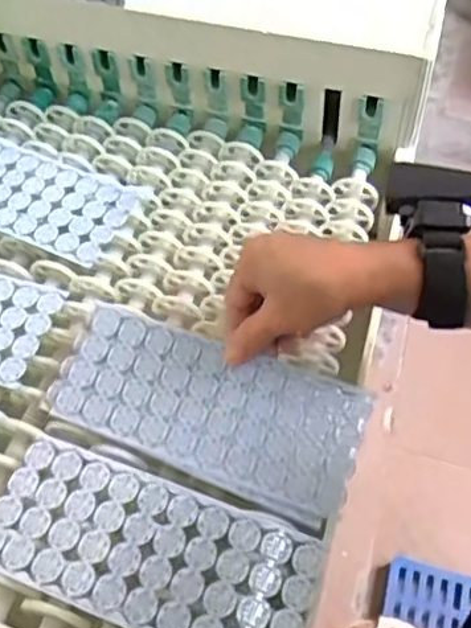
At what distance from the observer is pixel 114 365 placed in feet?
1.718

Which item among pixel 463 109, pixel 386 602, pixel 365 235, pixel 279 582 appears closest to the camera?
pixel 279 582

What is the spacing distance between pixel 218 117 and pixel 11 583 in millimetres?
427

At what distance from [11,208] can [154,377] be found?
0.211 metres

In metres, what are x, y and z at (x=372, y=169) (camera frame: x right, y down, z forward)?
(0.125, -0.131, 0.669)

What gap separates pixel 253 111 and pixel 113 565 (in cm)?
40.5

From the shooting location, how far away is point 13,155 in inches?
25.74

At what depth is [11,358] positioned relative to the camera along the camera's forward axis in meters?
0.542

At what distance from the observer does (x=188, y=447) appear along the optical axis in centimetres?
49.9

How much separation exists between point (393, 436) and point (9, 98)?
1062 mm

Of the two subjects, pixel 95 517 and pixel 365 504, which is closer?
pixel 95 517

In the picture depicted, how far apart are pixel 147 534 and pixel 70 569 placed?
4.7 centimetres

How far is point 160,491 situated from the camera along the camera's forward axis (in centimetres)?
48.5

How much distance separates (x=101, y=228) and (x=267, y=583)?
0.299 meters

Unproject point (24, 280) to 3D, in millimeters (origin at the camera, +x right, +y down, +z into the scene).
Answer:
(-162, -26, 585)

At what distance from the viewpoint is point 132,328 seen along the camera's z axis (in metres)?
0.531

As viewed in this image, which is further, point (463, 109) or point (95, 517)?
point (463, 109)

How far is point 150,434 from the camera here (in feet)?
1.655

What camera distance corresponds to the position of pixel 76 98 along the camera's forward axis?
72.6 cm

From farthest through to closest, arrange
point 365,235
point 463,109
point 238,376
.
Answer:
point 463,109, point 365,235, point 238,376

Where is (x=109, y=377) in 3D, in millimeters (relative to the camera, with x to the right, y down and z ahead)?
(-85, 42, 522)

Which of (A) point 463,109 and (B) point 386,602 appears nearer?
(B) point 386,602

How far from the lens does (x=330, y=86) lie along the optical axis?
24.89 inches
